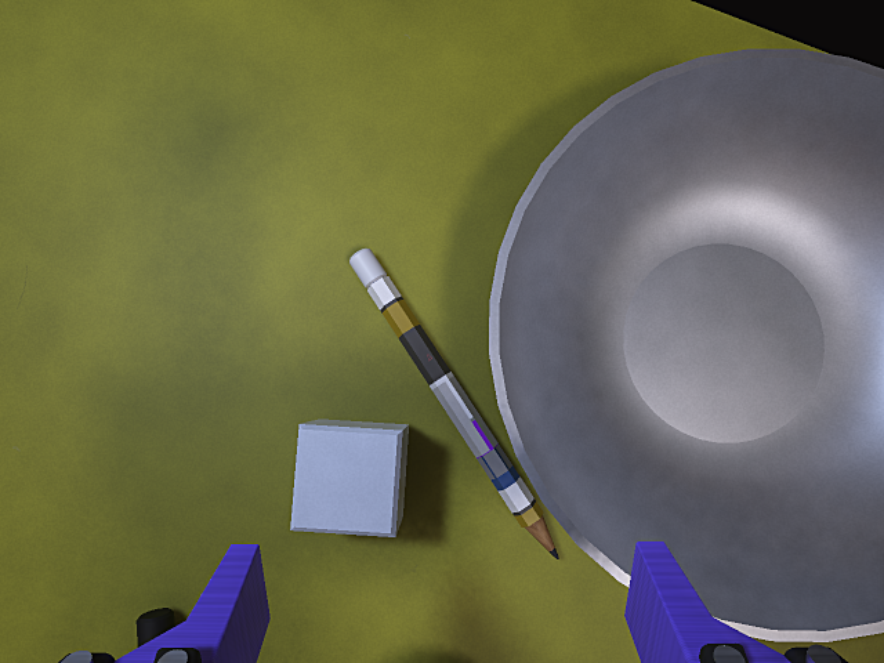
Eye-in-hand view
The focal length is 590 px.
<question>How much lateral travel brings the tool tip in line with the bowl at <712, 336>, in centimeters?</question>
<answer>9.7cm right</answer>
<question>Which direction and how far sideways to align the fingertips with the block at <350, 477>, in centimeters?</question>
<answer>2.9cm left</answer>
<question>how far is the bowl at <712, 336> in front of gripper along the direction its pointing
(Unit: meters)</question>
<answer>0.101m</answer>
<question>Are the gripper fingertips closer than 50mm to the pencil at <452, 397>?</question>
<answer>no</answer>
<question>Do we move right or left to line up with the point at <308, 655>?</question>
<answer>left</answer>
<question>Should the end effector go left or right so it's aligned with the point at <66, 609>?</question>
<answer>left</answer>
